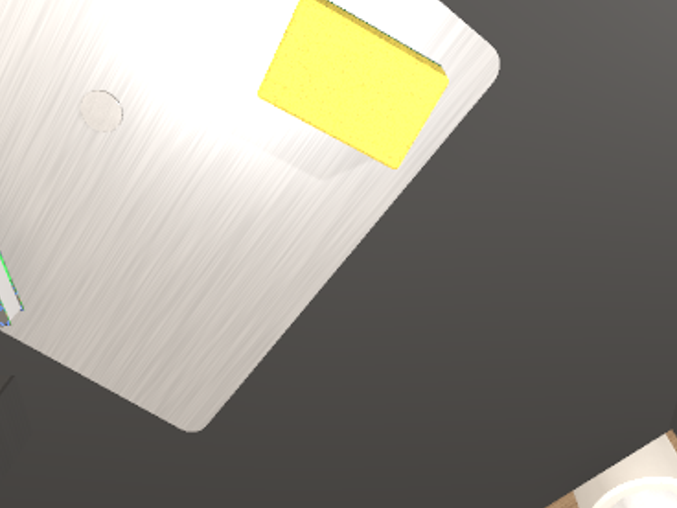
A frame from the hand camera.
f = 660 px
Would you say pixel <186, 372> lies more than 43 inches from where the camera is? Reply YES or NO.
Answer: NO.
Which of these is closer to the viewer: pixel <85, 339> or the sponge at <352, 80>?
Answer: I'd say the sponge at <352, 80>.
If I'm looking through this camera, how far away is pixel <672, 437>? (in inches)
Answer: About 62.9 inches from the camera.
